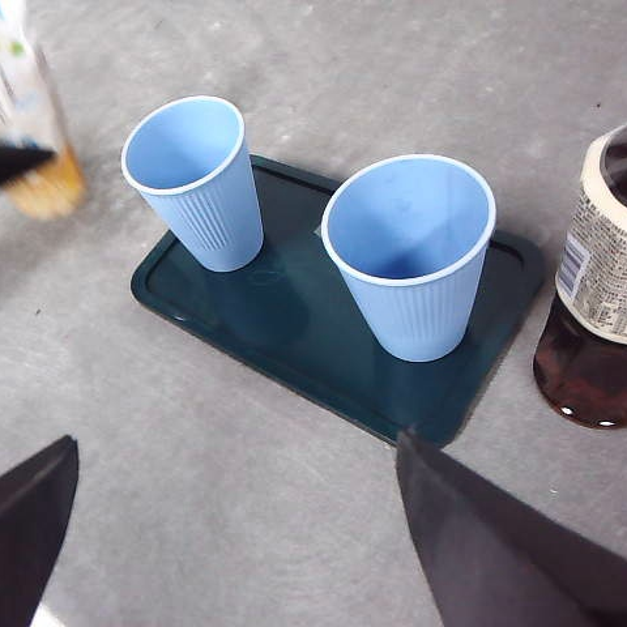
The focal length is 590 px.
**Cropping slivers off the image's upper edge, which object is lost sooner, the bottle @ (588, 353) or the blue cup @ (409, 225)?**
the blue cup

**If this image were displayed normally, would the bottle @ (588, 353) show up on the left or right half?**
right

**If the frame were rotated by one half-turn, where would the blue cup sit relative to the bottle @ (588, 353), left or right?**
right

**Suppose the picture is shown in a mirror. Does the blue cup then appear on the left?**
yes

